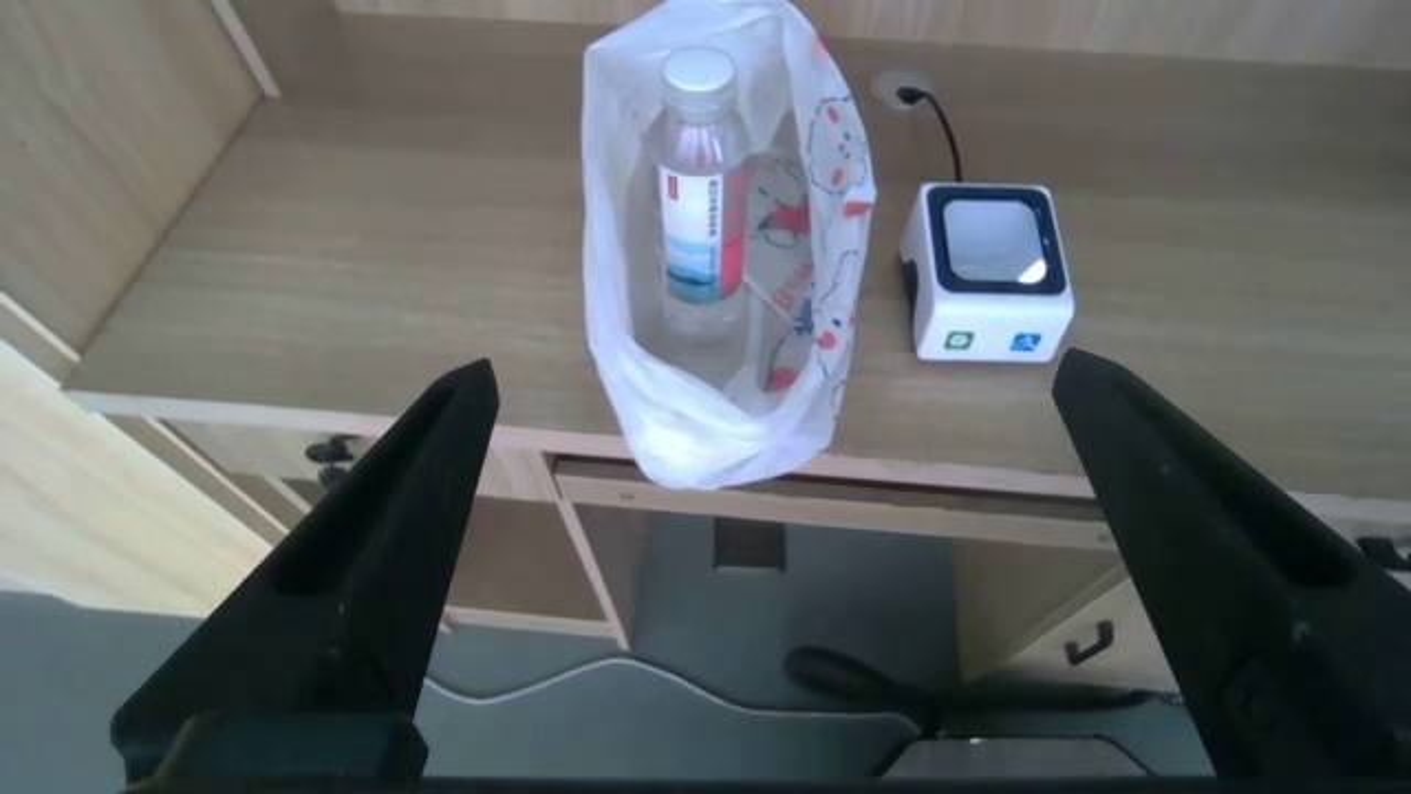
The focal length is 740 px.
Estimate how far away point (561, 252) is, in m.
0.559
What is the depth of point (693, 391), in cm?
38.3
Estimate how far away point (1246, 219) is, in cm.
57.6
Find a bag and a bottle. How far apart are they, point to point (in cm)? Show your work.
Bag: at (722, 437), depth ≈ 40.2 cm
Bottle: at (697, 135), depth ≈ 37.2 cm
Gap across the image ≈ 15.4 cm
Depth gap = 40.2 - 37.2 = 3.0 cm
Total distance = sqrt(gap across the image^2 + depth gap^2) = sqrt(15.4^2 + 3.0^2) = 15.7 cm
